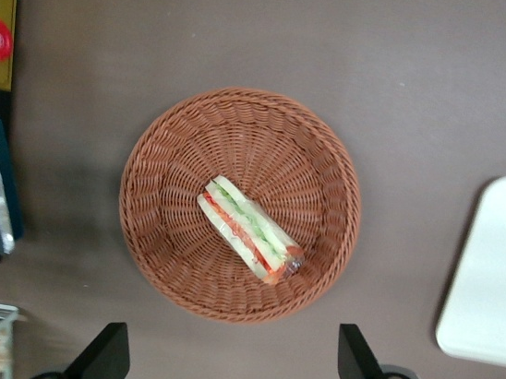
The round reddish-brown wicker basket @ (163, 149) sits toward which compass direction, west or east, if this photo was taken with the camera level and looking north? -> west
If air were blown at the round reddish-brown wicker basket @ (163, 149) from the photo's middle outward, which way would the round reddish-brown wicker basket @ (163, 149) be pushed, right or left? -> left
